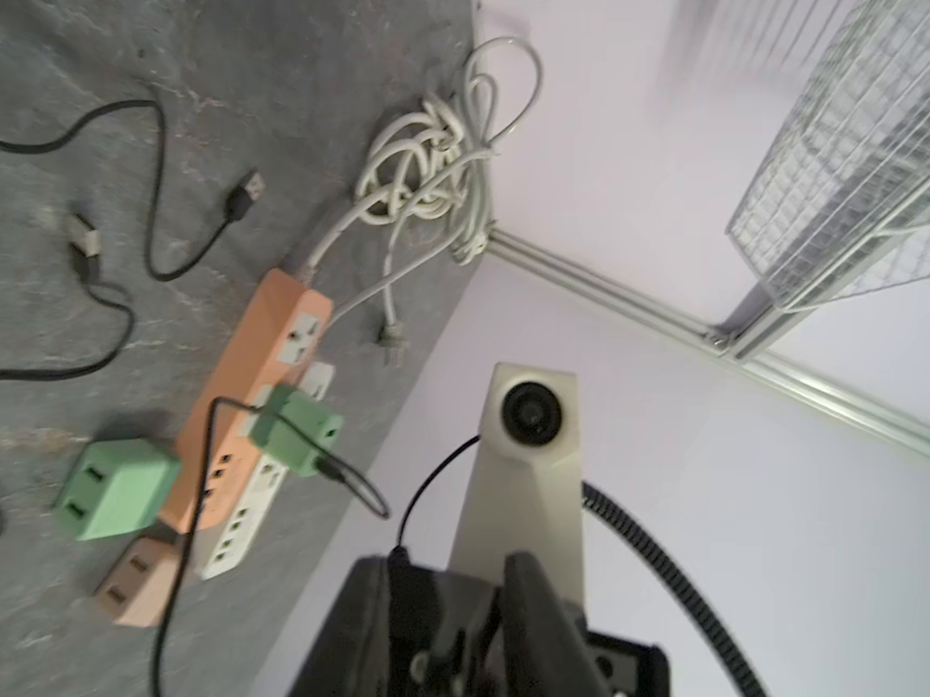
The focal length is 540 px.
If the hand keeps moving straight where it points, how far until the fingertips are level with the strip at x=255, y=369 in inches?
9 in

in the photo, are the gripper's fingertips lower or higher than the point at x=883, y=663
higher

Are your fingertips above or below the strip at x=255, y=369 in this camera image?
below

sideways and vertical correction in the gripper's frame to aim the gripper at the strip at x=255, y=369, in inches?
4 in left, then 5 in down

